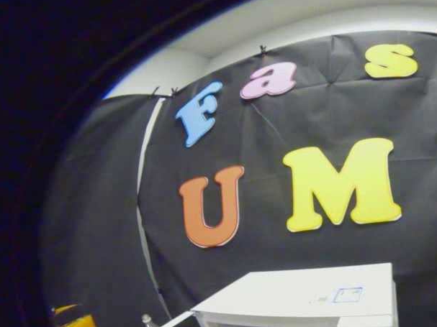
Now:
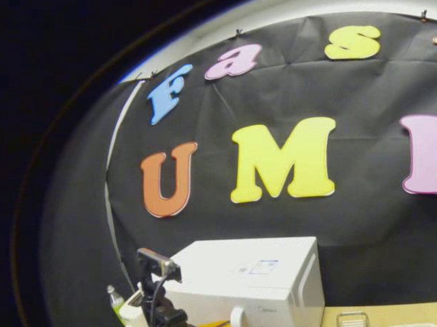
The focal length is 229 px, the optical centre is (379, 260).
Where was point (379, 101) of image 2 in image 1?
[432, 120]
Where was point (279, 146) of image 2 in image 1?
[337, 169]
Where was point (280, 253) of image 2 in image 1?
[360, 280]
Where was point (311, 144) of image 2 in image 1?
[371, 166]
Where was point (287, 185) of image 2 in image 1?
[350, 211]
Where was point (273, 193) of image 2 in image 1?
[336, 220]
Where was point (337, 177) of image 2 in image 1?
[402, 200]
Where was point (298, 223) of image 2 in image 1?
[364, 251]
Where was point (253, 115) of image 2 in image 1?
[303, 137]
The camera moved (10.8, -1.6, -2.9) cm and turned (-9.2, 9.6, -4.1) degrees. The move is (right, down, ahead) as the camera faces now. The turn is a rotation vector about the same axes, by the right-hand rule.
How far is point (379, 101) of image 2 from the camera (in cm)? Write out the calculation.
In image 1: (432, 120)
Lens distortion: too large to triangulate
Estimated depth ≈ 53.5 cm
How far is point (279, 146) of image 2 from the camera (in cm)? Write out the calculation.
In image 1: (337, 169)
Lens distortion: too large to triangulate
Estimated depth ≈ 58.0 cm
